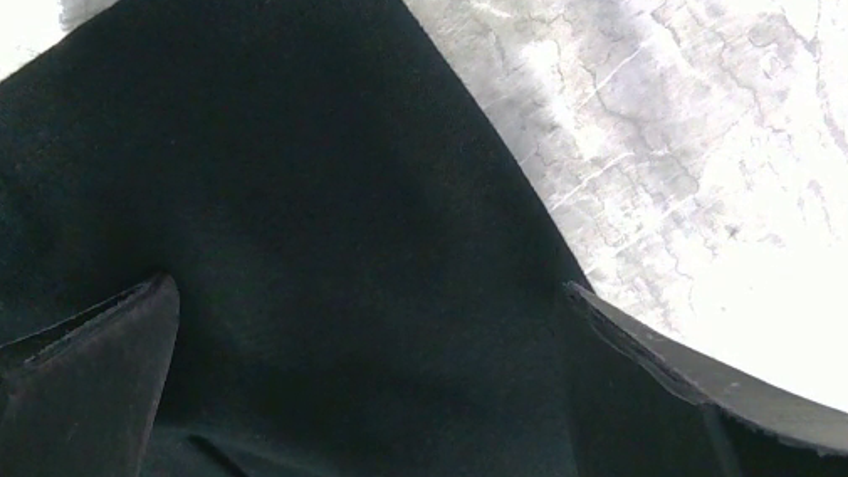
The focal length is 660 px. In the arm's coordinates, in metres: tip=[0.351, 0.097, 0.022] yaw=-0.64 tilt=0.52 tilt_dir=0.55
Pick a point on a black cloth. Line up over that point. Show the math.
Black cloth: at (257, 133)
Going straight down, the gripper lands at: (355, 278)
Gap right in the image ≈ -0.020 m
Gap up in the image ≈ 0.037 m
Image right, in the arm's axes = (cos(yaw), sin(yaw)) = (cos(-0.64), sin(-0.64)) = (0.802, -0.597)
Image up, in the arm's axes = (-sin(yaw), cos(yaw)) = (0.597, 0.802)
Move = gap right × image right + gap up × image up = -0.020 × (0.802, -0.597) + 0.037 × (0.597, 0.802) = (0.006, 0.042) m
Goal = tip + move = (0.351, 0.097) + (0.006, 0.042) = (0.357, 0.139) m
Length of the move = √(0.006² + 0.042²) = 0.042 m
Lined up already (within 0.02 m)? 0.042 ≥ 0.02, so no
